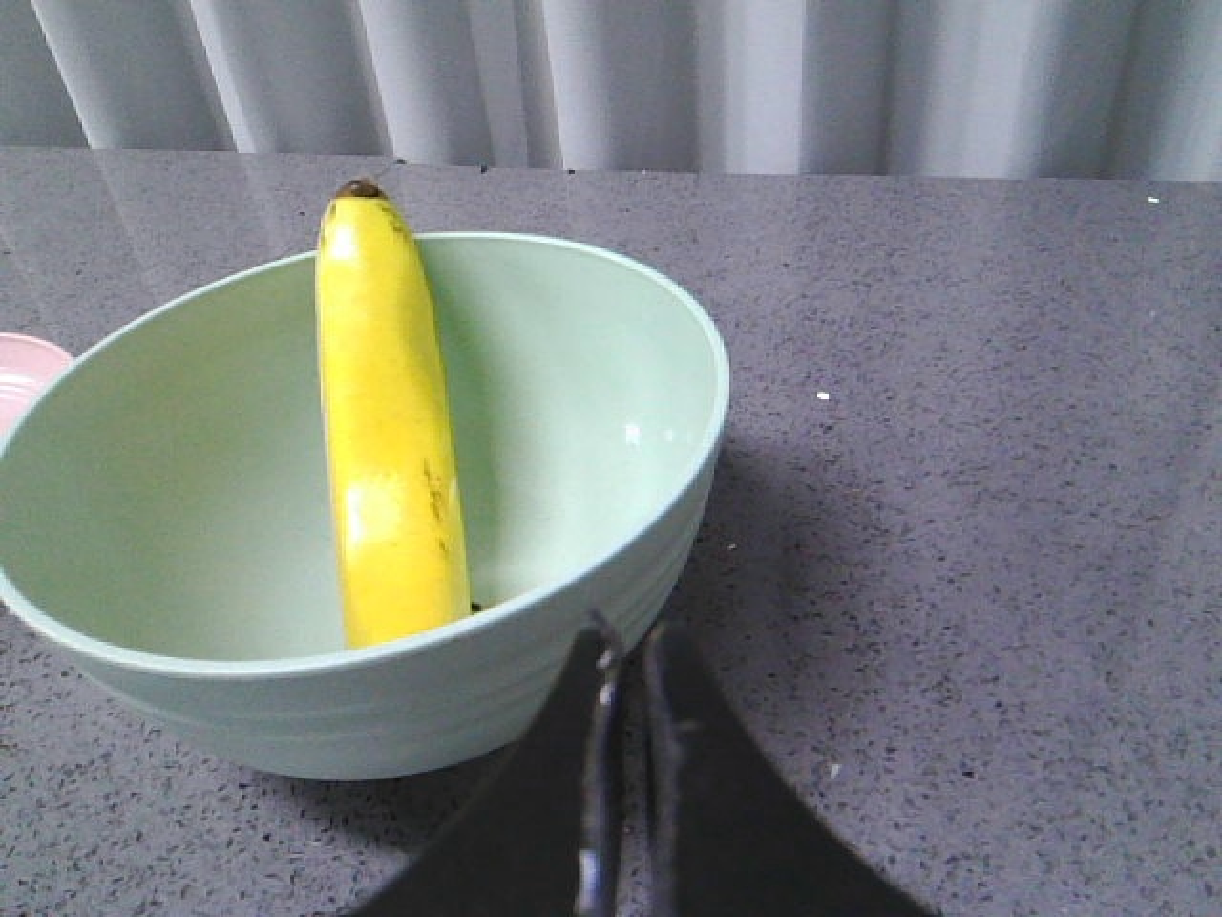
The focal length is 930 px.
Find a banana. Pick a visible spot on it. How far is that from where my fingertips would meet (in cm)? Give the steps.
Where the fingertips would meet: at (624, 692), depth: about 11.7 cm
Banana: at (396, 507), depth: about 27.4 cm
Forward = object depth - fingertip depth = 27.4 - 11.7 = 15.7 cm
Right of the fingertips: about -6.6 cm
Down from the fingertips: about -1.2 cm
Total distance = sqrt(forward^2 + right^2 + down^2) = sqrt(15.7^2 + (-6.6)^2 + (-1.2)^2) = 17.1 cm
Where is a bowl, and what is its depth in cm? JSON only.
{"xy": [167, 553], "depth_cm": 28.1}
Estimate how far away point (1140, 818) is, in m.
0.24
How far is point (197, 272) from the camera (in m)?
0.55
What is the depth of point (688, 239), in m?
0.54
